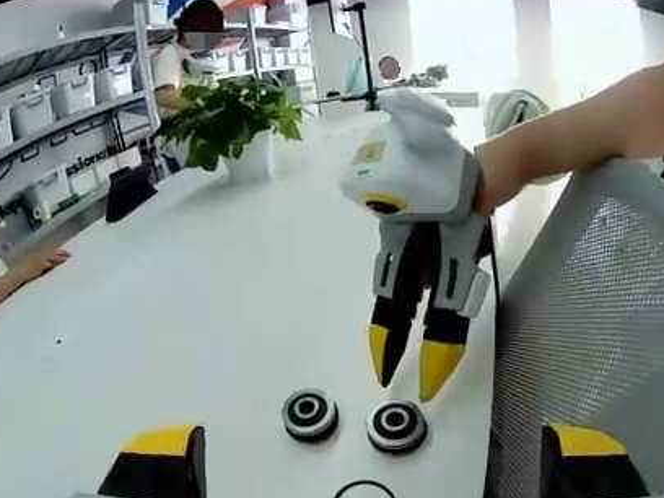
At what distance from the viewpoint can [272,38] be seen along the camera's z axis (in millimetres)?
3940

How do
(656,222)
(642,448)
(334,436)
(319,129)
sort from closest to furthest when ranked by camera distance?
(642,448) → (656,222) → (334,436) → (319,129)

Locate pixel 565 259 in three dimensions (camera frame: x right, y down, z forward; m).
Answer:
(0.197, 0.006, 0.245)

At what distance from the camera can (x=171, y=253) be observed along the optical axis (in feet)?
2.007

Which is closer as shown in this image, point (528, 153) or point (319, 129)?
point (528, 153)

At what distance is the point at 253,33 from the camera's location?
3.217 metres

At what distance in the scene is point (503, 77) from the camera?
417.1 cm

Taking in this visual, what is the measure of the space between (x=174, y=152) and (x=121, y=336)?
1257mm

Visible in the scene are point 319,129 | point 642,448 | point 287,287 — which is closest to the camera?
point 642,448

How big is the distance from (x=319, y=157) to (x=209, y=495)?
963 millimetres

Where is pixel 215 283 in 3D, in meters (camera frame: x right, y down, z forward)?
(-0.169, 0.047, 0.475)

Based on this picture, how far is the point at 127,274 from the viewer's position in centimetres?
57.6

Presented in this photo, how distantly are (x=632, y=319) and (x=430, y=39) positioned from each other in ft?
17.542

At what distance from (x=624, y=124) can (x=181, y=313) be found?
1.754 ft

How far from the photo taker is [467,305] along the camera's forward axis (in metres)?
0.209

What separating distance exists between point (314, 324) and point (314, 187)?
46.0 centimetres

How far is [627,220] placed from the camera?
0.182 meters

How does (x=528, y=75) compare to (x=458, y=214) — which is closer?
(x=458, y=214)

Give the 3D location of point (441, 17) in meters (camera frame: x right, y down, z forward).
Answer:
(1.456, -3.508, 4.105)

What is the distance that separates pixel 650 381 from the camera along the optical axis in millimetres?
116

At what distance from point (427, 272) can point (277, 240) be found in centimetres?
34.1

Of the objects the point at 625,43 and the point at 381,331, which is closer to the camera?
the point at 381,331

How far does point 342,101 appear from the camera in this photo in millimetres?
2052
